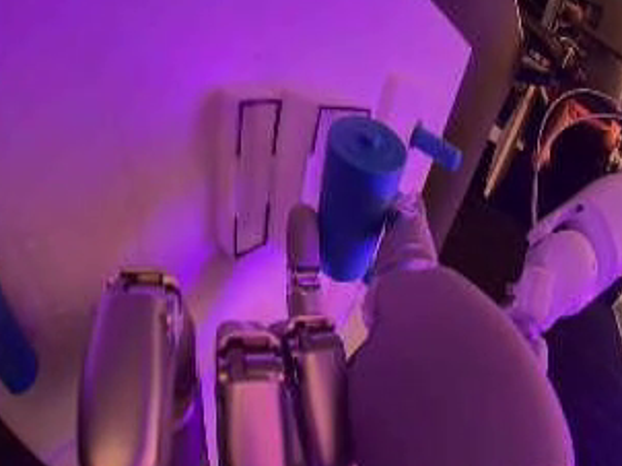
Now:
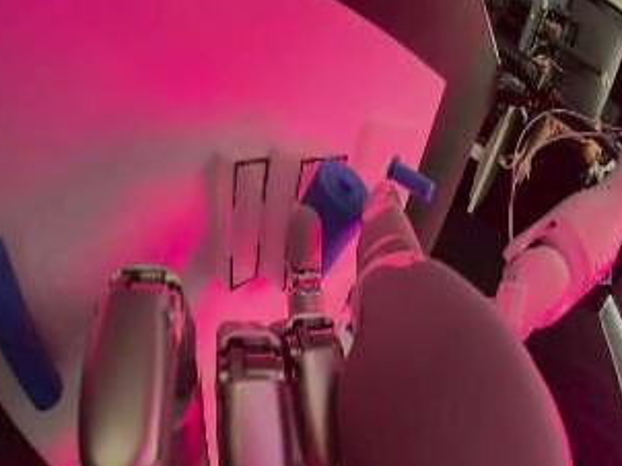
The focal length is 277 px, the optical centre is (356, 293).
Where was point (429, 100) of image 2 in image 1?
[455, 64]
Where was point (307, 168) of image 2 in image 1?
[326, 115]
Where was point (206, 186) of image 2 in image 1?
[206, 133]
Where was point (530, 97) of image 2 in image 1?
[554, 76]
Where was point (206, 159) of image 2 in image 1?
[206, 99]
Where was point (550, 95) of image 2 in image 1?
[576, 75]
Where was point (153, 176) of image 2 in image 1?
[141, 117]
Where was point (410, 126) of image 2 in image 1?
[435, 92]
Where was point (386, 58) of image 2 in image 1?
[412, 10]
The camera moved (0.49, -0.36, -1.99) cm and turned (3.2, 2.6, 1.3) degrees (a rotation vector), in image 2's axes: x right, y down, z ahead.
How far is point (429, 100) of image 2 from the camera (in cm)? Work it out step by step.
Same point in image 1: (455, 64)
Lens distortion: too large to triangulate
Depth ≈ 26.5 cm
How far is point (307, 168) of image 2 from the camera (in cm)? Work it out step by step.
Same point in image 1: (326, 115)
Lens distortion: too large to triangulate
Depth ≈ 13.0 cm
